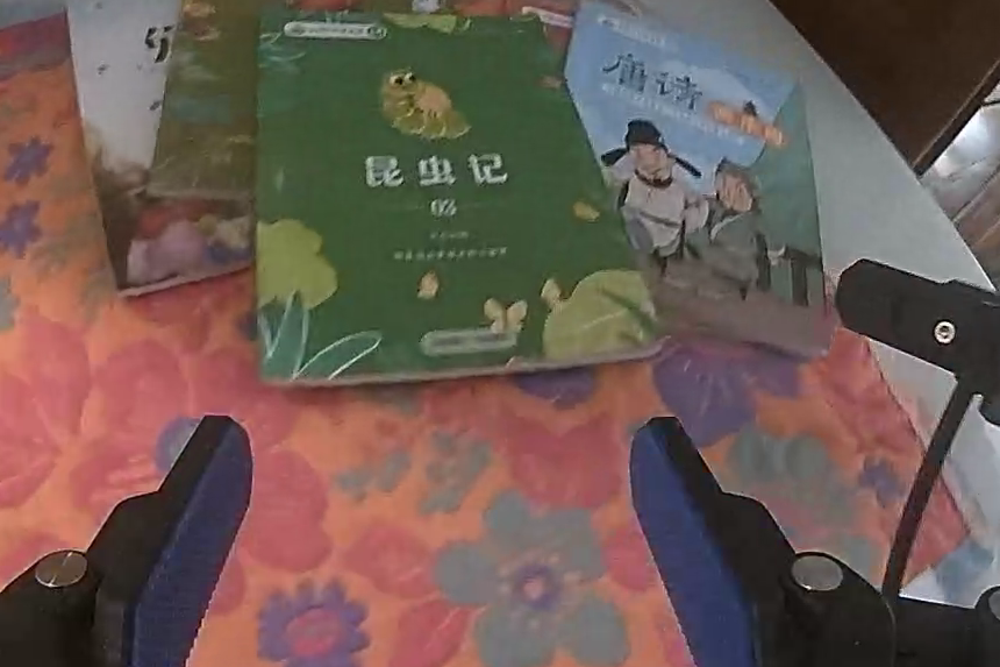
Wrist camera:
Question: If this photo were printed as a transparency, would the blue picture book located at x=697, y=136 appear on the right or left when viewed face-down?
Answer: left

Question: Pulling a string tight with the green book located at x=438, y=226 as the anchor and the blue picture book located at x=697, y=136 as the far end, which way does it stretch in the image, left or right?
Answer: right

